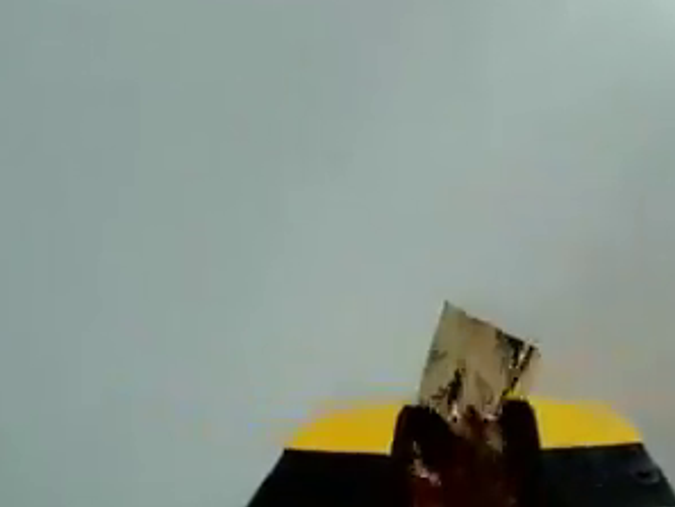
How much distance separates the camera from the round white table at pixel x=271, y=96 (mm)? 163 mm
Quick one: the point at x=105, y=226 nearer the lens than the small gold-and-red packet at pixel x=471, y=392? Nope
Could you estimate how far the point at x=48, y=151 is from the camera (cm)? 18 cm
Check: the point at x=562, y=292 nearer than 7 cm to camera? Nope
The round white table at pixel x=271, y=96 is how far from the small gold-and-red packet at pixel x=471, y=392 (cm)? 12 cm
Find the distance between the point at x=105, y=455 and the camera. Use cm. 14 cm
